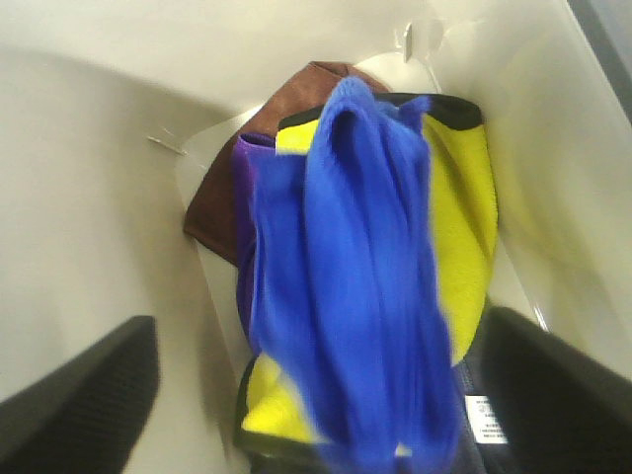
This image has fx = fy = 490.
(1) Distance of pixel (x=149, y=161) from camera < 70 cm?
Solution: yes
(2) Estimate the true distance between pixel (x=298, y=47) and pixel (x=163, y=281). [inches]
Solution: about 7.6 in
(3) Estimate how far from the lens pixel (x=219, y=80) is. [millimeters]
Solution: about 367 mm
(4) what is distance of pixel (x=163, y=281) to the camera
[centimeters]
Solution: about 35.3 cm
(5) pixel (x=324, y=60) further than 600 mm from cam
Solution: no
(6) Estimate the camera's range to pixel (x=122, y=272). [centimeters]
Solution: about 31.8 cm
